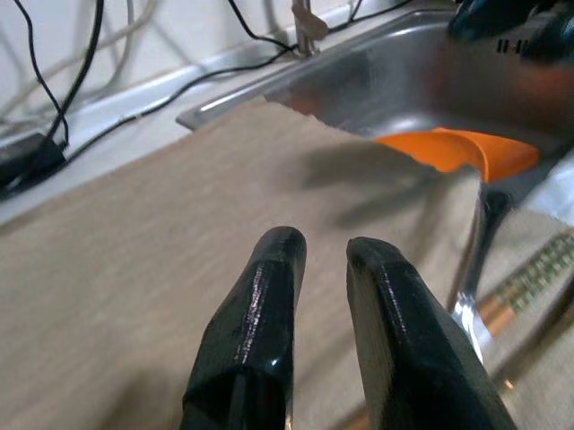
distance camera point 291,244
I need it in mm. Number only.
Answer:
91
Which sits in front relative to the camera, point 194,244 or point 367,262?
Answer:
point 367,262
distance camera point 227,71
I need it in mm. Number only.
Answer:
544
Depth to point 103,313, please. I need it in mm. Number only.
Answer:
227
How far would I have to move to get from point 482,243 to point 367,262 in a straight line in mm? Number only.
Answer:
166
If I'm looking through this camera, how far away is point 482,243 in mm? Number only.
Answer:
215
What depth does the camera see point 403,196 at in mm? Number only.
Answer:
260
